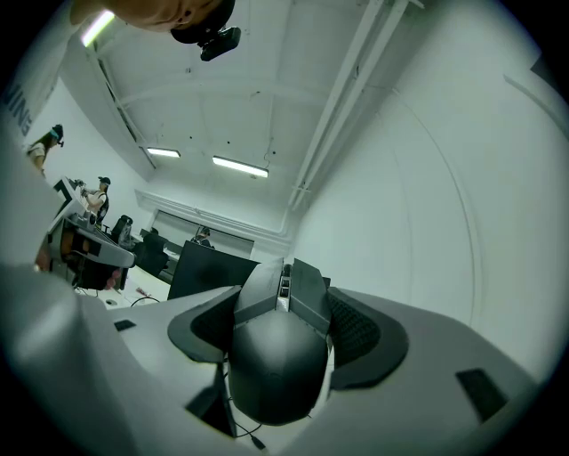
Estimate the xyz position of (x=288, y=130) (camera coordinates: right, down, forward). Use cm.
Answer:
(8.5, -172.0, 217.1)

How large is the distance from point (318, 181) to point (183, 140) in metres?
3.647

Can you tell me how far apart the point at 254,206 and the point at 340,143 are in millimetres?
2646

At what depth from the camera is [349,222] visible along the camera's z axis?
1.227m

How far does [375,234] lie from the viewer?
823 mm

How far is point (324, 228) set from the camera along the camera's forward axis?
1857 millimetres

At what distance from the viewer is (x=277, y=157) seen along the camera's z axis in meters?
2.832

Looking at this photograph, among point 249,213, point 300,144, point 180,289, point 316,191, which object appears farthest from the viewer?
point 249,213

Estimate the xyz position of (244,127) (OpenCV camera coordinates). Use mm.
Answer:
(-771, -1916, 2280)

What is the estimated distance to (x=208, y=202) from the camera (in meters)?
3.600

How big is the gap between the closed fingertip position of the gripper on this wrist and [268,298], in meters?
0.036

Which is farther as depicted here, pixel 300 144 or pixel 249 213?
pixel 249 213

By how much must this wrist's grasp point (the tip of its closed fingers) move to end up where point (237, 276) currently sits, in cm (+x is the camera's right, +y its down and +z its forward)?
(-16.4, 14.0, 36.2)

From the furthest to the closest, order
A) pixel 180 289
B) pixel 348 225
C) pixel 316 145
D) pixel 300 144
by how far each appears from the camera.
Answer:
1. pixel 300 144
2. pixel 316 145
3. pixel 348 225
4. pixel 180 289

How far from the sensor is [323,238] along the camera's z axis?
1.813m

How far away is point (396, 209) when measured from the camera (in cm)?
66.9

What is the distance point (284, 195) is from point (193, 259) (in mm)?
3570

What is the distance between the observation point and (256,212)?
12.192 feet

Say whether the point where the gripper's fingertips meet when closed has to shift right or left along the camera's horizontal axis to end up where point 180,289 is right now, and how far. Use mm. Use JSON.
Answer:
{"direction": "left", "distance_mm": 388}

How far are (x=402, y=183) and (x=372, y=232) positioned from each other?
15.34 inches

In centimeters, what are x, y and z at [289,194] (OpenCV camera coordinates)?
(15.7, -85.3, 377.3)

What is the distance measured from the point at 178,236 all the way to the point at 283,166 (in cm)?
379.2

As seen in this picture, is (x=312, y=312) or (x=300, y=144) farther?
(x=300, y=144)

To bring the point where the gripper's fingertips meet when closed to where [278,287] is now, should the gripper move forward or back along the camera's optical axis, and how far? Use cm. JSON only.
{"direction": "back", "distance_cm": 2.3}

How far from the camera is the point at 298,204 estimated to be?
336.6 cm

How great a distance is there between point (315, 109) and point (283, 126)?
2.125ft
